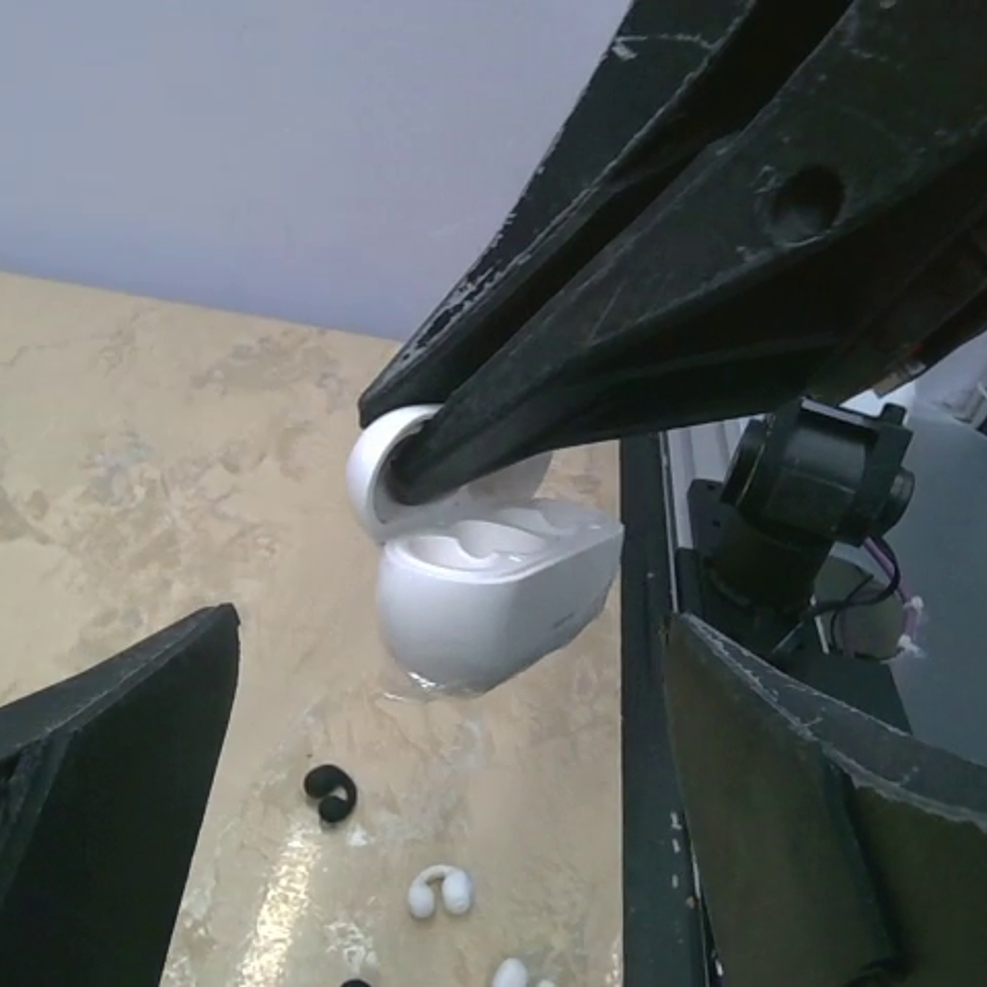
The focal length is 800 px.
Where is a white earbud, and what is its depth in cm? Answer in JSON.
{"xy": [457, 885], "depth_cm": 34.7}
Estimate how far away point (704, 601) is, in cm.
50.1
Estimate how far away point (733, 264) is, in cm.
10.2
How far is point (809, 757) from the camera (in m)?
0.081
